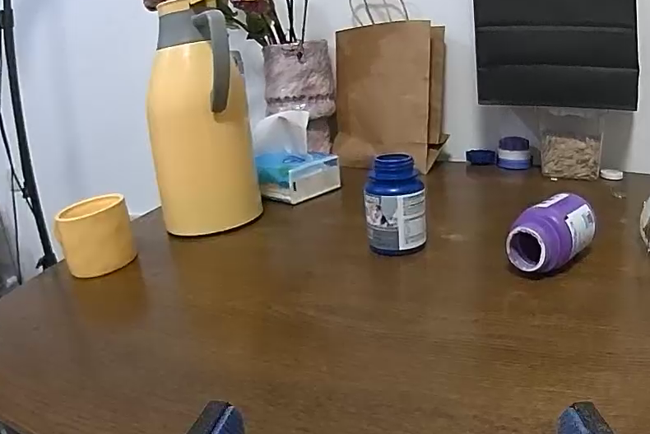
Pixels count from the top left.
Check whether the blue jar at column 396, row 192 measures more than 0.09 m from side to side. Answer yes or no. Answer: No.
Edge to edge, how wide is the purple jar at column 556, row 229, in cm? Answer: 6.1
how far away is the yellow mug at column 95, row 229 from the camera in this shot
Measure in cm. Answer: 49.9
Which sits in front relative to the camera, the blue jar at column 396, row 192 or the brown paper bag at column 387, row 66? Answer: blue jar
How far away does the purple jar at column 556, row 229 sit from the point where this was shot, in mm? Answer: 443
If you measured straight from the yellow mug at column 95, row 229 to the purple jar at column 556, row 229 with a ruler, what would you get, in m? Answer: 0.492
